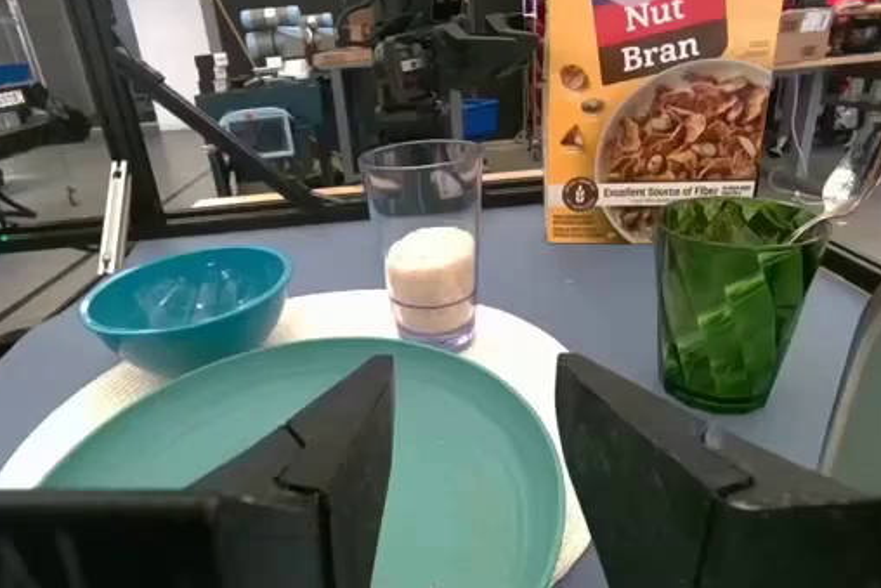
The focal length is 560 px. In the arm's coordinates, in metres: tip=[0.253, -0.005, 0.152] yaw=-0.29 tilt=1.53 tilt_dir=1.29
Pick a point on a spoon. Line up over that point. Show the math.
Spoon: at (857, 174)
Spot straight below the gripper: below the picture
Error right in the picture ~ 0.214 m
Error up in the picture ~ 0.191 m
Picture right, in the arm's axes = (cos(yaw), sin(yaw)) = (cos(-0.29), sin(-0.29)) = (0.958, -0.286)
Picture up, in the arm's axes = (-sin(yaw), cos(yaw)) = (0.286, 0.958)
Move = error right * picture right + error up * picture up = 0.214 * (0.958, -0.286) + 0.191 * (0.286, 0.958) = (0.260, 0.122) m
Goal = tip + move = (0.253, -0.005) + (0.260, 0.122) = (0.513, 0.117) m
Distance to move = sqrt(0.260**2 + 0.122**2) = 0.287 m
Already lined up (within 0.02 m)? 0.287 >= 0.02, so no
